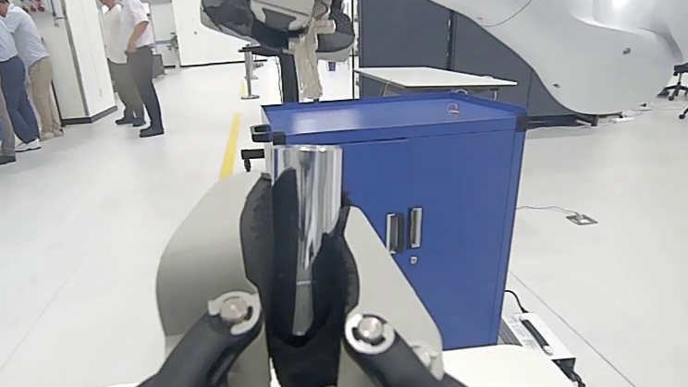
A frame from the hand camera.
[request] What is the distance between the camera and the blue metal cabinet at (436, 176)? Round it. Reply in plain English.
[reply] The camera is 109 centimetres from the blue metal cabinet at (436, 176).
